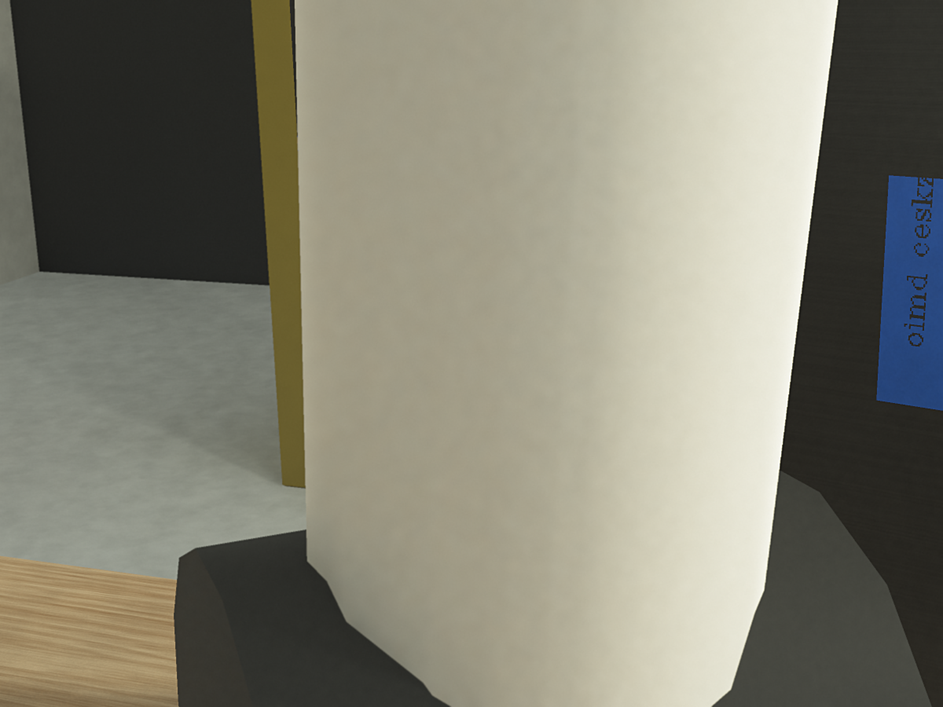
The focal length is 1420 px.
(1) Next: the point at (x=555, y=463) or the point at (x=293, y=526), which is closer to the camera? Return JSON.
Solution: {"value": "point at (x=555, y=463)"}
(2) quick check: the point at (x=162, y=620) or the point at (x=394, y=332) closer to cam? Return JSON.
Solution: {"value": "point at (x=394, y=332)"}
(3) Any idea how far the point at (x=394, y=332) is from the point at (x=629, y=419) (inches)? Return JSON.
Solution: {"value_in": 1.1}
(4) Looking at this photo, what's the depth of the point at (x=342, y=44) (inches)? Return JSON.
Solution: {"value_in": 6.0}
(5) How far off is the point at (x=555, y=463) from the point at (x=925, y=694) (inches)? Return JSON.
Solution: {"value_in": 2.8}
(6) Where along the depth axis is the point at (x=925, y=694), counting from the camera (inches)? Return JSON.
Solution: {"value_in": 7.6}
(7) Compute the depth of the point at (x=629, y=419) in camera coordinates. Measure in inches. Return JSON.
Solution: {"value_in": 6.3}
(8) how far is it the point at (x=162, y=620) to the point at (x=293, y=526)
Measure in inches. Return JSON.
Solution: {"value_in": 79.9}
